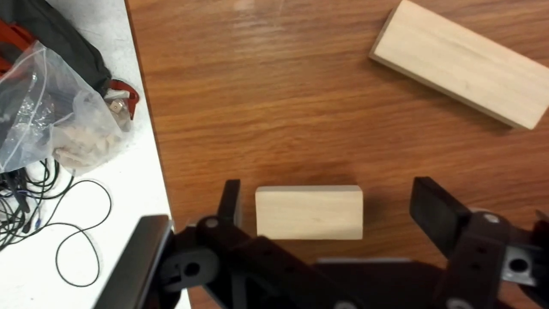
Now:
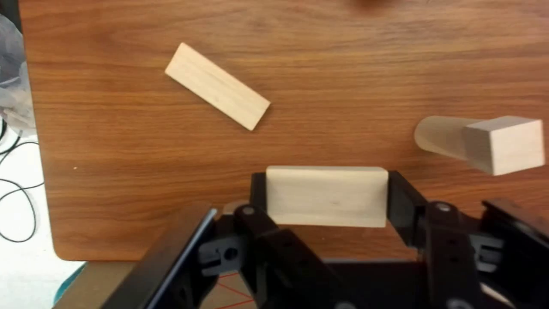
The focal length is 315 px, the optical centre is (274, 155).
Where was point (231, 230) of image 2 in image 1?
on the gripper
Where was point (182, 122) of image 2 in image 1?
[389, 132]
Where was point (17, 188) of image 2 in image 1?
[76, 230]
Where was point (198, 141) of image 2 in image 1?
[416, 159]
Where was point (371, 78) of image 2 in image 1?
out of view
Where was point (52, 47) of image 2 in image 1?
[182, 46]
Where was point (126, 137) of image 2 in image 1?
[301, 167]
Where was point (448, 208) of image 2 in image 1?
on the gripper
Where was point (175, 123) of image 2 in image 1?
[378, 136]
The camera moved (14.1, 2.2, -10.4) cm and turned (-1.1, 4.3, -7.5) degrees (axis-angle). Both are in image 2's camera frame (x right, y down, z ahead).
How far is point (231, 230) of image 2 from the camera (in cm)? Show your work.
Same point in image 1: it moves with the camera, so can't triangulate
Estimated depth ≈ 11.7 cm
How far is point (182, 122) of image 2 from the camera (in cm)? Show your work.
Same point in image 1: (389, 132)
Lens distortion: small
With the camera's turn undone = (389, 132) rotated by (1.1, -4.3, 7.5) degrees = (365, 140)
Shift in x = 365 - 182 = 183 px
Pixels from centre = 365 - 274 = 91 px
Depth = (focal length · move right - pixels from centre · move ahead) / shift = (315 · 14.1 - 91 · (-10.4)) / 183 = (4441.5 - (-946.4)) / 183 = 5387.9 / 183 = 29.4 cm
